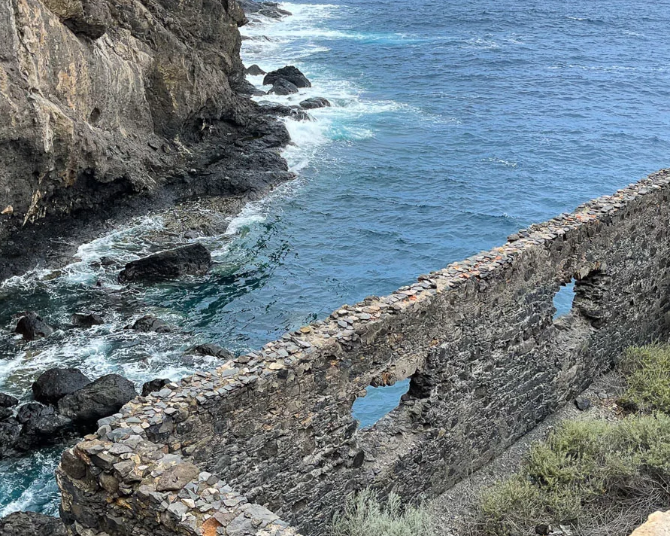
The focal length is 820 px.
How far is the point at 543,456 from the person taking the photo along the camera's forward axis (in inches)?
431

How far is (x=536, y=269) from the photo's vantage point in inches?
452

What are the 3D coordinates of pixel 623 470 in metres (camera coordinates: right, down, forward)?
(3.60, 2.52, 10.23)

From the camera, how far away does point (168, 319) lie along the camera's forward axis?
76.6 ft

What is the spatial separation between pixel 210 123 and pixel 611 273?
84.3 ft

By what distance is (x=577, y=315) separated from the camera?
13426 mm

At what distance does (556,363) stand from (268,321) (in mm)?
12388

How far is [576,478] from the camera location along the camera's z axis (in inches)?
413

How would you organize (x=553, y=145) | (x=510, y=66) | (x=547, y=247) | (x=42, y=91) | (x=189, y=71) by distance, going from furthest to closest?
(x=510, y=66) > (x=553, y=145) > (x=189, y=71) > (x=42, y=91) > (x=547, y=247)

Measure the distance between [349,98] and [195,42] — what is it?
1515cm

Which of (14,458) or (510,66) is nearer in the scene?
(14,458)

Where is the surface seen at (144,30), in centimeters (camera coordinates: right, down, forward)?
(-731, -914, 3151)

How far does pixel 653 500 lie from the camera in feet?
32.4

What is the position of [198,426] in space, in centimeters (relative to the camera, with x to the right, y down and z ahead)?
(-132, 152, 803)

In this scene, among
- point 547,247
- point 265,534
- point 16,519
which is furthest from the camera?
point 16,519

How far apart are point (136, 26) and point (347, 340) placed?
25.4 meters

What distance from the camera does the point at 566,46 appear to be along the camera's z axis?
6866 centimetres

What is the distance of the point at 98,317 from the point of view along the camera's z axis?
75.2 feet

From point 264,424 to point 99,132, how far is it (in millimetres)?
21776

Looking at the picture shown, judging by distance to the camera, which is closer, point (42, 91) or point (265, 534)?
point (265, 534)

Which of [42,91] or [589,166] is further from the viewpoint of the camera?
[589,166]

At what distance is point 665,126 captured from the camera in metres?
45.1

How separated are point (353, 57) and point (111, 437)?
5629cm
